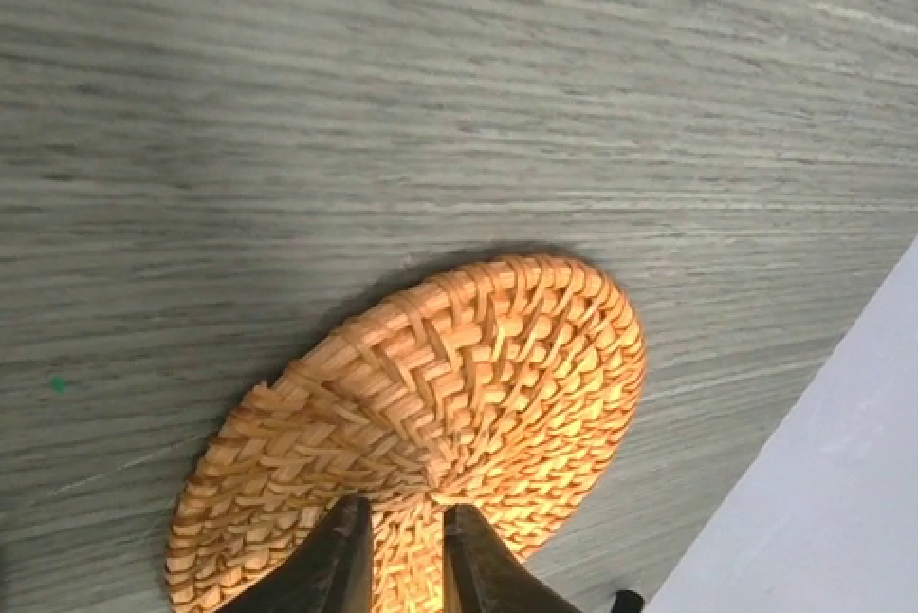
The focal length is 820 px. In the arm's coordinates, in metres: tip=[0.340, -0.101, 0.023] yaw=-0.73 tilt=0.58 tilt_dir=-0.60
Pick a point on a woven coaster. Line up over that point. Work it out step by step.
Woven coaster: at (439, 405)
Where the gripper would land: (395, 505)
Offset right in the picture ≈ 0.009 m
Offset up in the picture ≈ 0.021 m
Picture right, in the arm's axes = (cos(yaw), sin(yaw)) = (cos(-0.73), sin(-0.73)) = (0.745, -0.667)
Picture up, in the arm's axes = (-sin(yaw), cos(yaw)) = (0.667, 0.745)
Move = offset right × picture right + offset up × picture up = 0.009 × (0.745, -0.667) + 0.021 × (0.667, 0.745) = (0.021, 0.010) m
Target = tip + move = (0.340, -0.101) + (0.021, 0.010) = (0.361, -0.091) m
Length of the move = √(0.021² + 0.010²) = 0.023 m
Already lined up (within 0.02 m)? 0.023 ≥ 0.02, so no
